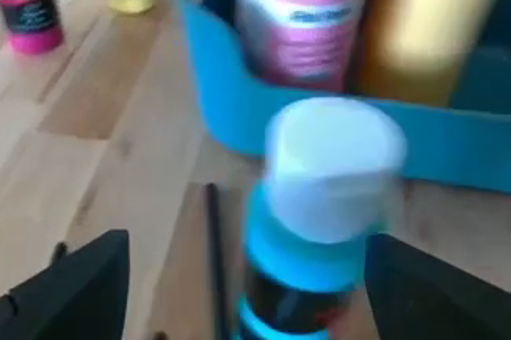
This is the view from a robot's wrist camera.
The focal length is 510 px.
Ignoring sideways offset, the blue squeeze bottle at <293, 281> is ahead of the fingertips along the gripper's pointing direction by 9 mm.
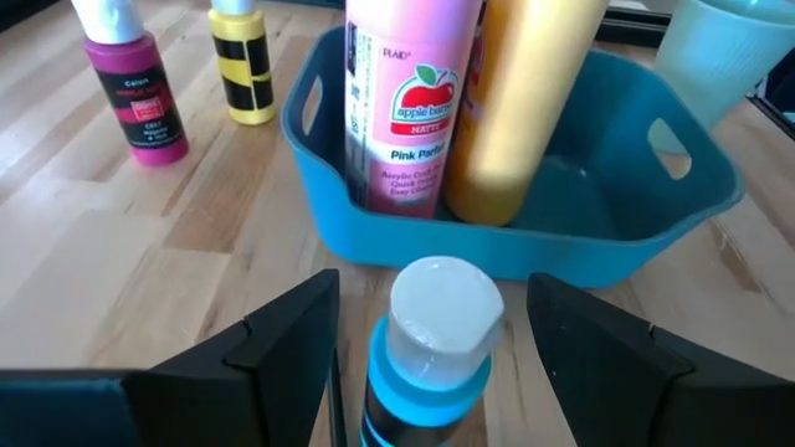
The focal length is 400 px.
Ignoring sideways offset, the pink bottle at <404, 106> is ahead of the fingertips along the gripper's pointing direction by 62 mm.
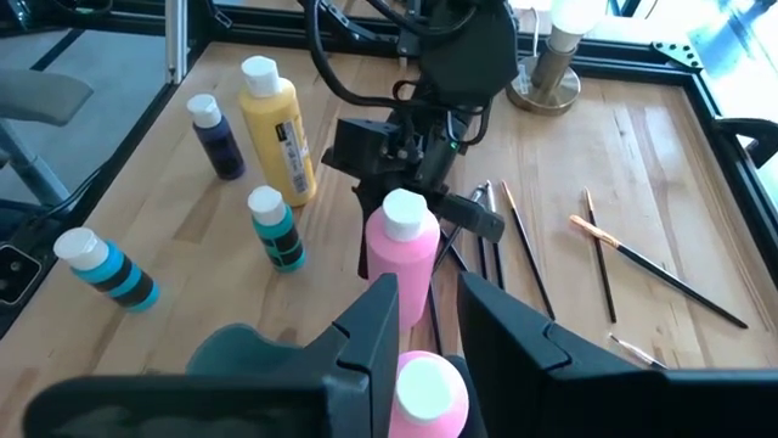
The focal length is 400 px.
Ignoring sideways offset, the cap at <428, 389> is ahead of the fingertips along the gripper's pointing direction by 43 mm.
